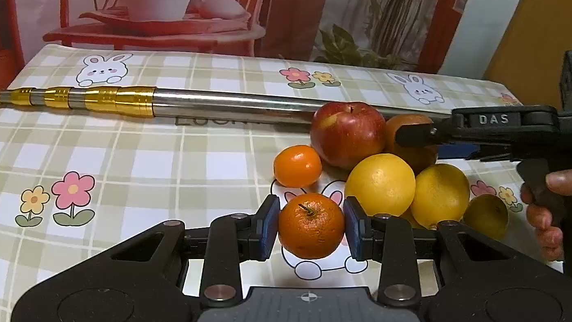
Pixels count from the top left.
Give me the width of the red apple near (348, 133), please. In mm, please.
68 millimeters

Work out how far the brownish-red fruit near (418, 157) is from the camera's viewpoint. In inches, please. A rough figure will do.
10 inches

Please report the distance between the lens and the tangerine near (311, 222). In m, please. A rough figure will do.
0.13 meters

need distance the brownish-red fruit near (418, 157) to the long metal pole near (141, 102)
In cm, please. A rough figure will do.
26 centimeters

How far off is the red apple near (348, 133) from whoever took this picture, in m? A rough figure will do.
0.26 meters

